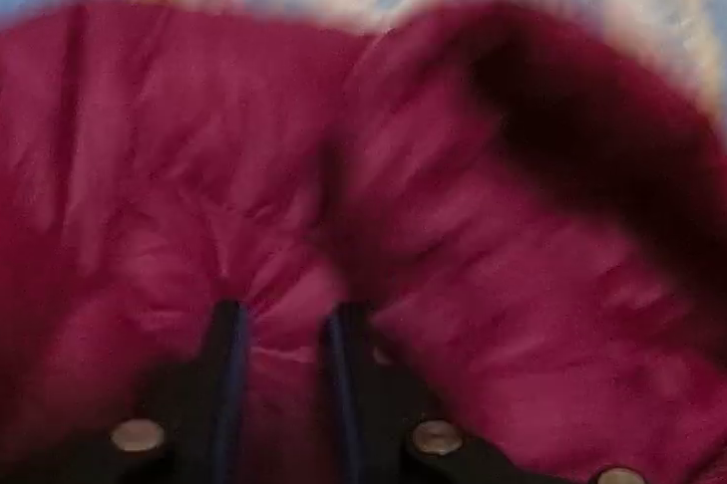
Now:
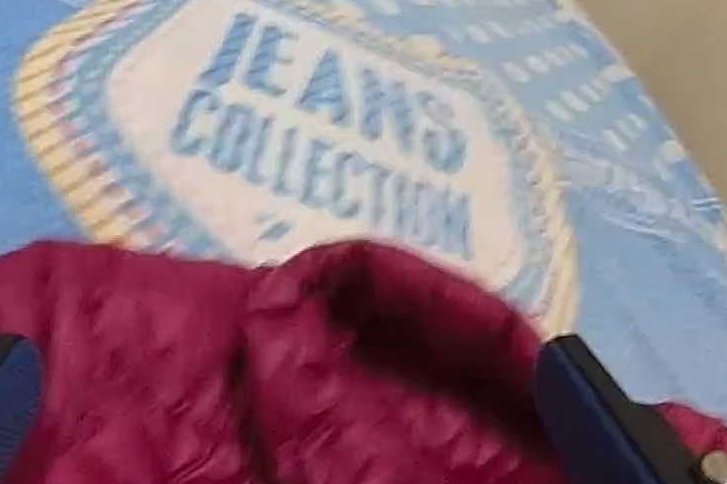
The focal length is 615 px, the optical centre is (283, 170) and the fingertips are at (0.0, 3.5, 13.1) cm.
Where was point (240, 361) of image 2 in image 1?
[337, 157]
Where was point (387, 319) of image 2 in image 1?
[540, 103]
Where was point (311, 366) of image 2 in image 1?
[442, 153]
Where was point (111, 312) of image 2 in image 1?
[162, 77]
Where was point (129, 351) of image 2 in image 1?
[188, 132]
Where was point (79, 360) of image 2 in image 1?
[116, 140]
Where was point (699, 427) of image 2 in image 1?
out of view
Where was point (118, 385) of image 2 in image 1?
[173, 178]
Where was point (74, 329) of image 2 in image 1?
[110, 98]
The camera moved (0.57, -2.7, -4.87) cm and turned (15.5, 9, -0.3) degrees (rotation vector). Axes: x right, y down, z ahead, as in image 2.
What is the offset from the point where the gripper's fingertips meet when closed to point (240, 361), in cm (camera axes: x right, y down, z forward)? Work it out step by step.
In image 1: (337, 157)
Lens distortion: too large to triangulate
Depth by eye ≈ 17.6 cm
Right of the camera ≈ -1.3 cm
Down from the camera ≈ 5.6 cm
Offset = (right, down, depth) − fingertips = (-1.3, 5.6, 17.6) − (0.0, 3.5, 13.1) = (-1.3, 2.1, 4.5) cm
Would the fingertips close on that exact spot? no
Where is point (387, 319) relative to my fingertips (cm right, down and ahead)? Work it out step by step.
In image 1: (540, 103)
Lens distortion: too large to triangulate
Depth by eye ≈ 18.2 cm
Right of the camera ≈ 3.2 cm
Down from the camera ≈ 4.5 cm
Offset = (right, down, depth) − fingertips = (3.2, 4.5, 18.2) − (0.0, 3.5, 13.1) = (3.2, 1.0, 5.1) cm
Would the fingertips close on that exact spot? no
